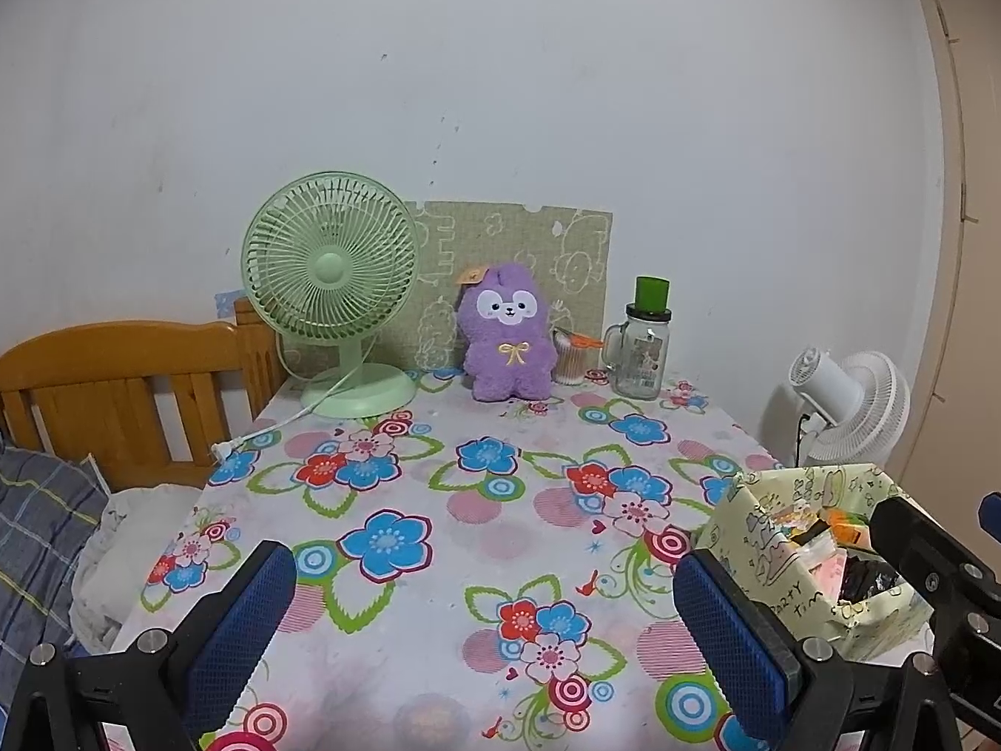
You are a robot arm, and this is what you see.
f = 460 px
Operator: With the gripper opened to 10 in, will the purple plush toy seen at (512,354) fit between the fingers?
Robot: Yep
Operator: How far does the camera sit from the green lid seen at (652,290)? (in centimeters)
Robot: 63.6 cm
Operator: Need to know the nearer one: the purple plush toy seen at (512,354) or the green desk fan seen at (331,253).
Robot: The green desk fan
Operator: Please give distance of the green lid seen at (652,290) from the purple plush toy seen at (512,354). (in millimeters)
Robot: 235 mm
